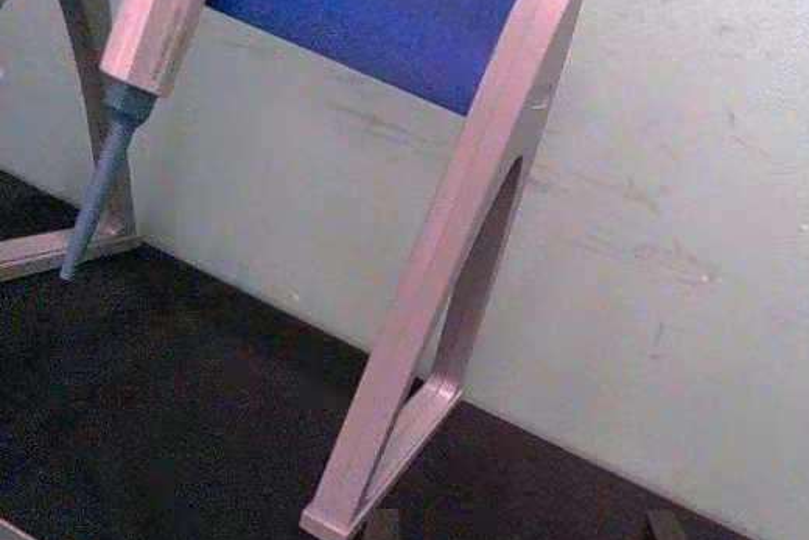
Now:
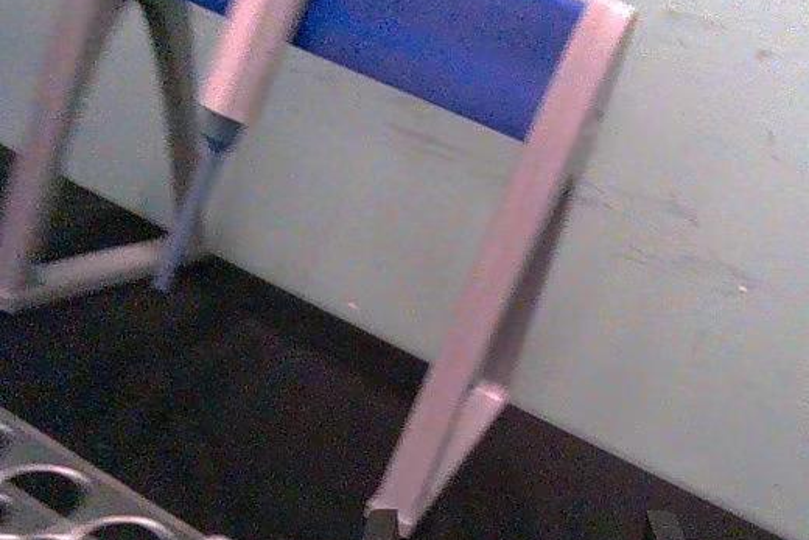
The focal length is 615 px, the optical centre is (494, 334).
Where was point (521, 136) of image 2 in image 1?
[465, 110]
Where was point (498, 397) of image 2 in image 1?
[450, 394]
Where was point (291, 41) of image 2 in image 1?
[205, 0]
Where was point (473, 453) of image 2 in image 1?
[420, 454]
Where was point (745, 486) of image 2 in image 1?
[707, 483]
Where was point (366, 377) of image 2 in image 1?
[306, 374]
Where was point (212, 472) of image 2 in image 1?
[123, 482]
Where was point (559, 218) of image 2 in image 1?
[508, 201]
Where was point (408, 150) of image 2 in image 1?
[350, 129]
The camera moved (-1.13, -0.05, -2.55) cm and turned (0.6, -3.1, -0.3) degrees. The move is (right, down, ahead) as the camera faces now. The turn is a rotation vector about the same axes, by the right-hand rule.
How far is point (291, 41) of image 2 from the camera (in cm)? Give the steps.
Match in image 1: (205, 0)
Lens distortion: small
Corrected for the turn = (205, 0) rotated by (-0.6, 3.1, 0.3) degrees = (248, 15)
Disparity in x = 248 - 291 = -43 px
Pixels from centre = 248 - 494 = -246 px
Depth = (focal length · move right - pixels from centre · move ahead) / disparity = (615 · (-1.13) - (-246) · (-2.55)) / (-43) = (-694.95 - 627.3) / (-43) = -1322.25 / (-43) = 30.8 cm
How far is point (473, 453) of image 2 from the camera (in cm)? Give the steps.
Match in image 1: (420, 454)
Lens distortion: small
Corrected for the turn = (420, 454) rotated by (-0.6, 3.1, 0.3) degrees = (453, 460)
Disparity in x = 453 - 473 = -20 px
Pixels from centre = 453 - 494 = -41 px
Depth = (focal length · move right - pixels from centre · move ahead) / disparity = (615 · (-1.13) - (-41) · (-2.55)) / (-20) = (-694.95 - 104.55) / (-20) = -799.5 / (-20) = 40.0 cm
